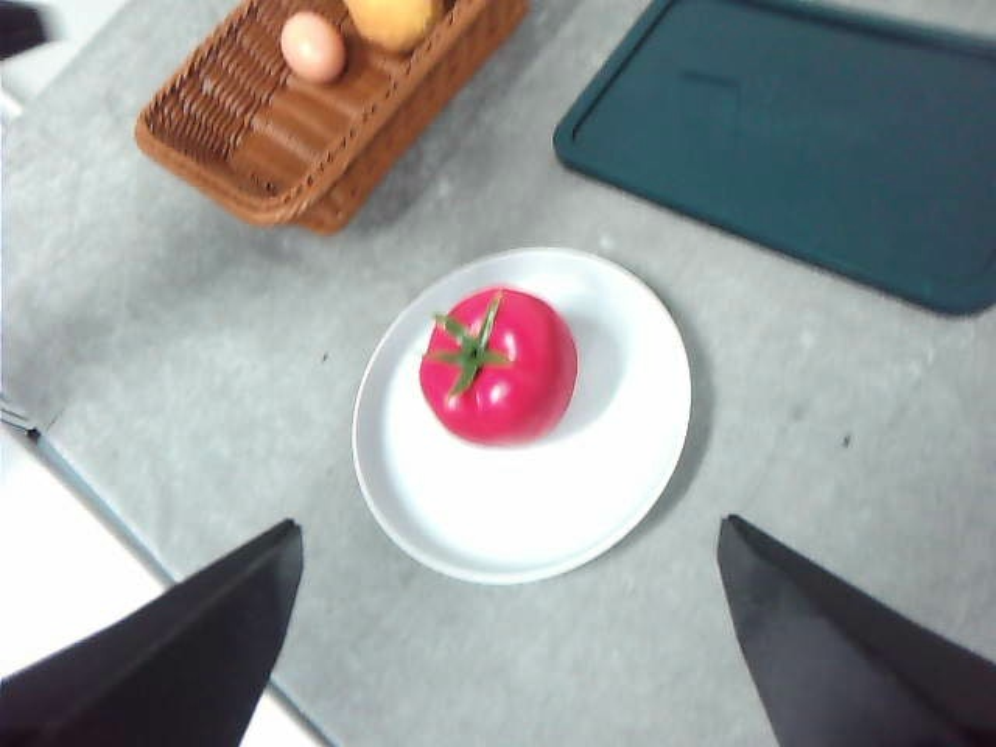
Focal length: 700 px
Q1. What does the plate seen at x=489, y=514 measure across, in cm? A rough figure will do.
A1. Somewhere near 18 centimeters.

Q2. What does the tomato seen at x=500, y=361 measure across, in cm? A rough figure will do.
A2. Somewhere near 7 centimeters.

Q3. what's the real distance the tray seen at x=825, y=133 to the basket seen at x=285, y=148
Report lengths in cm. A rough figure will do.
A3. 37 centimeters or so.

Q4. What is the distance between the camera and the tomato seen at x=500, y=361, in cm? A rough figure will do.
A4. Its depth is about 33 centimeters.

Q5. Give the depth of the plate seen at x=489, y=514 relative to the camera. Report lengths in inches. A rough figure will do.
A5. It's about 14 inches away.

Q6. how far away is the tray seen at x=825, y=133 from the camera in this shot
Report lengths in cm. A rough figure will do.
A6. 40 centimeters from the camera.

